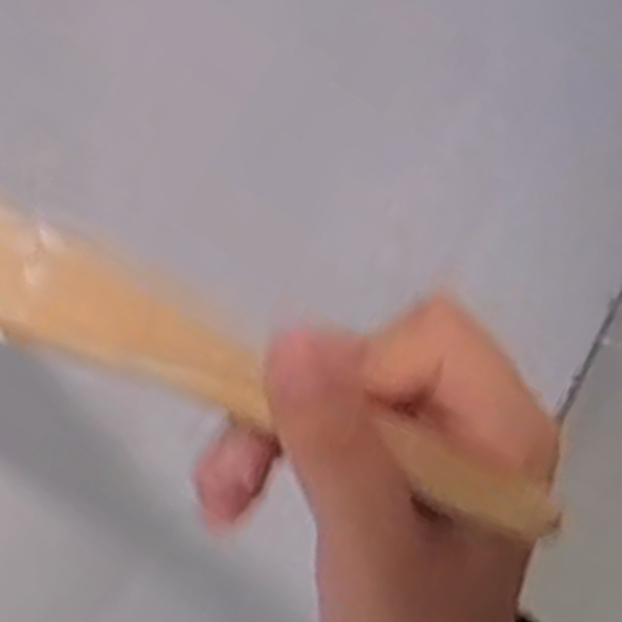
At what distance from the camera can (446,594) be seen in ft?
0.875

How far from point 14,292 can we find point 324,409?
0.077 meters

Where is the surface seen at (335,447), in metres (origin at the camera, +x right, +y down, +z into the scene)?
(0.005, 0.029, 0.259)

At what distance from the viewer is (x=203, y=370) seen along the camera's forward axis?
273mm

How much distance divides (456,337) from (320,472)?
0.042m

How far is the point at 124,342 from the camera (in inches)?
10.93

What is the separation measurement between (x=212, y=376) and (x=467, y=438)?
5.8cm

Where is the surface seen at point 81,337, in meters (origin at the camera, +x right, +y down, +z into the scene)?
(-0.051, 0.006, 0.274)

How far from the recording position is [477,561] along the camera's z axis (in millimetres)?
263

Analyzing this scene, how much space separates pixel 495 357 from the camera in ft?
0.890

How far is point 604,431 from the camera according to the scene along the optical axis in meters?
2.169

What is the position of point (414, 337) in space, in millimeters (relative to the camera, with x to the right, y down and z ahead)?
(22, 6, 265)

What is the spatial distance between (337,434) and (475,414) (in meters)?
0.032

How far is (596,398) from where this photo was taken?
86.29 inches

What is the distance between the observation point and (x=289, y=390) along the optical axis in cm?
25.7

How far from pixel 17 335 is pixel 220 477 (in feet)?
0.185

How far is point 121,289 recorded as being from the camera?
29.5 centimetres

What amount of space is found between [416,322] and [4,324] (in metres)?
0.090
